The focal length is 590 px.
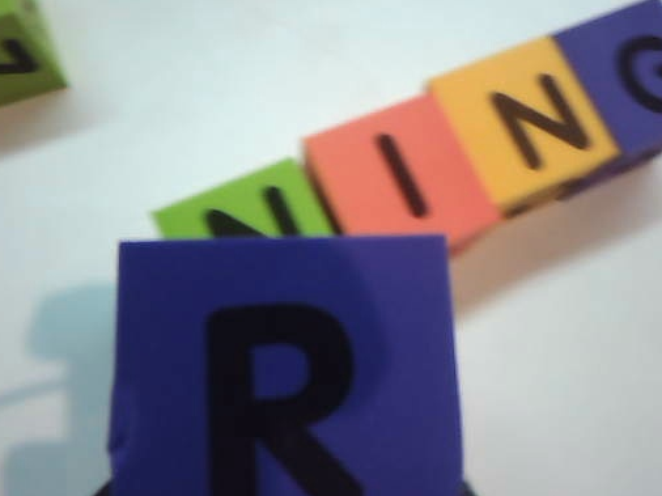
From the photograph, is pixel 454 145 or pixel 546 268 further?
pixel 546 268

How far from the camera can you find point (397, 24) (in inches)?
10.56

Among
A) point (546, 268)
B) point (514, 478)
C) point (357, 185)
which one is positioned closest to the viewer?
point (357, 185)

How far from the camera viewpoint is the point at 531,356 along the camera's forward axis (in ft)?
0.773

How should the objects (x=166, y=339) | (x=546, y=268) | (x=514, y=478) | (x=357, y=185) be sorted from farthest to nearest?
(x=546, y=268) → (x=514, y=478) → (x=357, y=185) → (x=166, y=339)

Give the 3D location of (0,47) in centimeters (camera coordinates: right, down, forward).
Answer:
(-11.7, -7.1, 21.4)

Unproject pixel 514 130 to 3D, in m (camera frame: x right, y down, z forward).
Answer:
(0.064, -0.041, 0.203)

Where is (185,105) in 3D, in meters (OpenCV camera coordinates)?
(-0.061, -0.060, 0.251)

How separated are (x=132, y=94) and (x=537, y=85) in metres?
0.161

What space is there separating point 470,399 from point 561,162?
0.315 feet

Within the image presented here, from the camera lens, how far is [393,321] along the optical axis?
0.090 metres

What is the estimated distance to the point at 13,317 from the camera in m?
0.226

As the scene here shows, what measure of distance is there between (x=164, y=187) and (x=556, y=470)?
0.618 ft

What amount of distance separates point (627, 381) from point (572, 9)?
6.75 inches

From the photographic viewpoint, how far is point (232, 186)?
0.191 metres

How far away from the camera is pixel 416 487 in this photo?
0.087 m

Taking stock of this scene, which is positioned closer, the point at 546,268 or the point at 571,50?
the point at 571,50

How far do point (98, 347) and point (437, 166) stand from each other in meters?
0.141

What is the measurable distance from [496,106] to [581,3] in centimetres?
11.7

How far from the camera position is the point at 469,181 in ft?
0.647

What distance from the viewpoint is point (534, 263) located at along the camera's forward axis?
24.5 centimetres

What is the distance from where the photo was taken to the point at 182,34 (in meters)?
0.259

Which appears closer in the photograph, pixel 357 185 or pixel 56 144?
pixel 357 185
